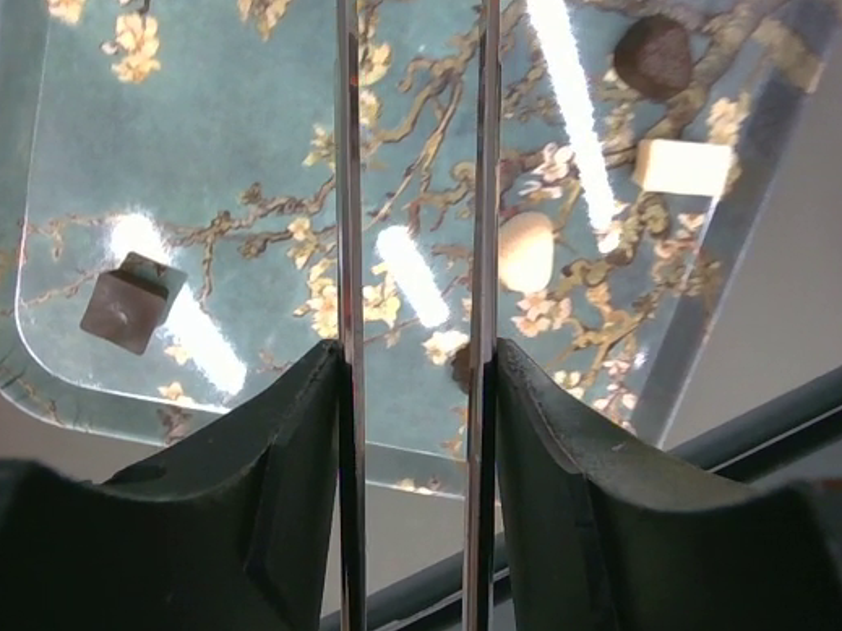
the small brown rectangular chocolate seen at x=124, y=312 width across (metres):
0.028
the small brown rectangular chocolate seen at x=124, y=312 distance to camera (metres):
0.249
